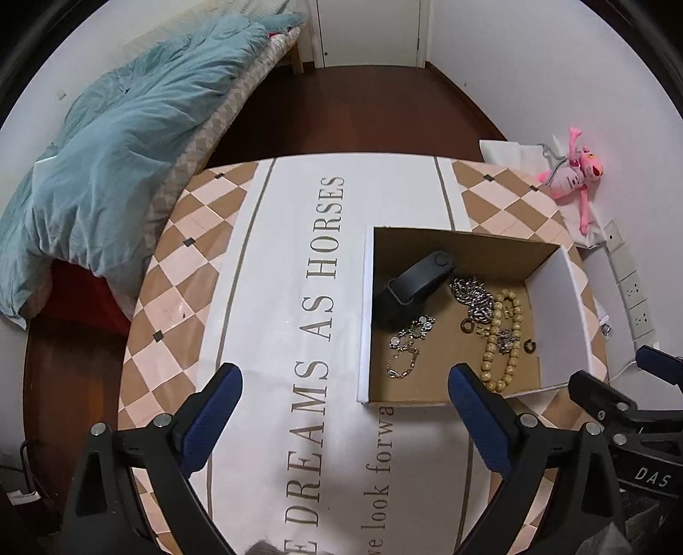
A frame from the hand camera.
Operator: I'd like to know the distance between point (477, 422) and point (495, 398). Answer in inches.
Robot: 0.4 in
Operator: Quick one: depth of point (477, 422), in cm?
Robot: 7.9 cm
